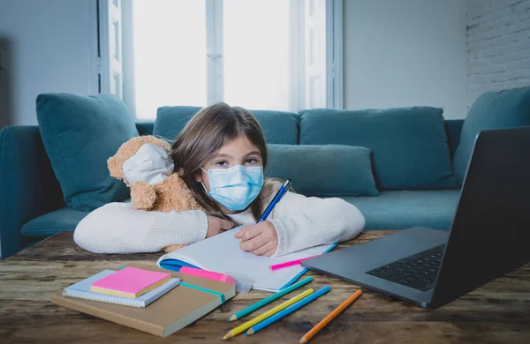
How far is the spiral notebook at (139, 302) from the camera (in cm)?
55.7
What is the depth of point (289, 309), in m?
0.53
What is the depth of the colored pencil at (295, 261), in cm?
73.8
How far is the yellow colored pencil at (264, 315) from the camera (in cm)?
51.2
